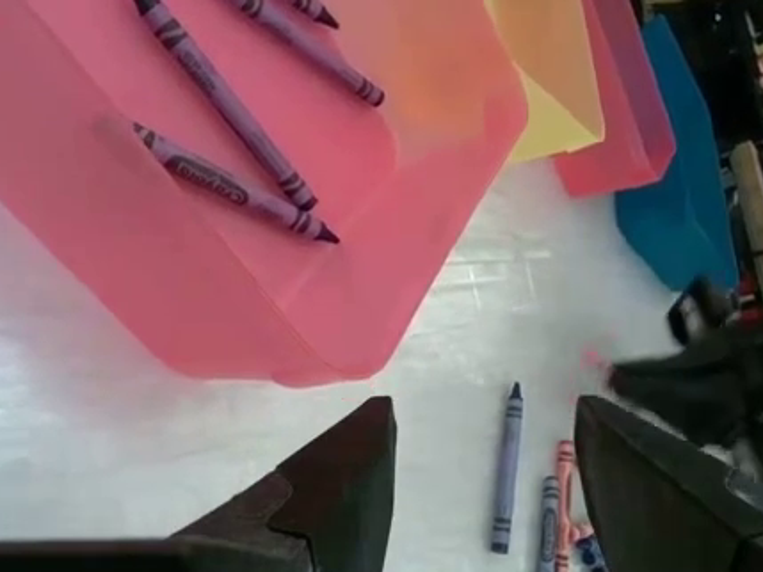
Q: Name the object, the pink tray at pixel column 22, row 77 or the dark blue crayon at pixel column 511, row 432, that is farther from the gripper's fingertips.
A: The dark blue crayon.
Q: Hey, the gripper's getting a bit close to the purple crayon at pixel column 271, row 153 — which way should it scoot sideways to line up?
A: Left.
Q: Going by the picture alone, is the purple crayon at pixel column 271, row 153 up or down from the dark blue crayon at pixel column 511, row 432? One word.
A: Up.
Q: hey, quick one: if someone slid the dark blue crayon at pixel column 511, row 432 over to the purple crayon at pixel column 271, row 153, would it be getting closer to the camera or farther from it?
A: Closer.
